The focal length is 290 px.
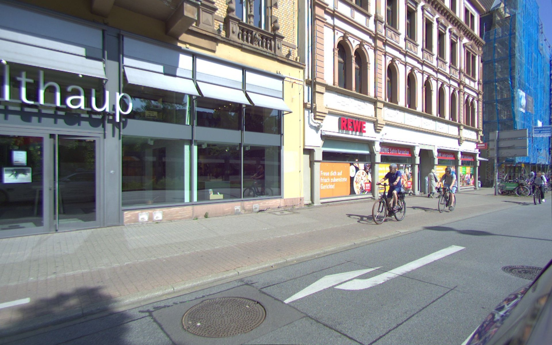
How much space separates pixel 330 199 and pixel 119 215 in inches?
337

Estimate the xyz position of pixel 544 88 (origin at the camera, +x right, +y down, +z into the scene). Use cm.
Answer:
(3288, -936, 3452)

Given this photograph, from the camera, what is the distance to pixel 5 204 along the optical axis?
11991mm

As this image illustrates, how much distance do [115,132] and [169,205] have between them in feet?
7.51

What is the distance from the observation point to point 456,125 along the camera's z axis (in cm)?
2207

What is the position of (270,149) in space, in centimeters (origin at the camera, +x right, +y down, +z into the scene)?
(-6, -74, 1131)

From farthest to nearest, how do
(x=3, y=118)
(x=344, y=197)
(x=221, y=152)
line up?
(x=221, y=152) > (x=344, y=197) > (x=3, y=118)

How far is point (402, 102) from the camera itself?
54.7 feet

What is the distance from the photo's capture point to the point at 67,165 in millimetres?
12158

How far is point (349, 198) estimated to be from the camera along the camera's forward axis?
45.0 ft

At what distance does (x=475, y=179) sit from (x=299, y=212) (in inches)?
909

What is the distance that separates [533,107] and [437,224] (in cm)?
3291

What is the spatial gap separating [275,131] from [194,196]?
13.2ft

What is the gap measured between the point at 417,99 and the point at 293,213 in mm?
12930

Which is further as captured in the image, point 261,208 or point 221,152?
point 221,152

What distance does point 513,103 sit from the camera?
2764 centimetres

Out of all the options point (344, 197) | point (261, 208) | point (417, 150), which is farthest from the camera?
point (417, 150)

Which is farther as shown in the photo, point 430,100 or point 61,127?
point 430,100

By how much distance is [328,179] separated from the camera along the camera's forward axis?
12.8 m

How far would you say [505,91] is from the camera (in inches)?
1263

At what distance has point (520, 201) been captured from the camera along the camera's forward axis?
1567 centimetres

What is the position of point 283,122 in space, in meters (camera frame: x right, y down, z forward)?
(0.43, -1.71, 10.77)

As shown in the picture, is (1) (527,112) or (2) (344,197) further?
(1) (527,112)
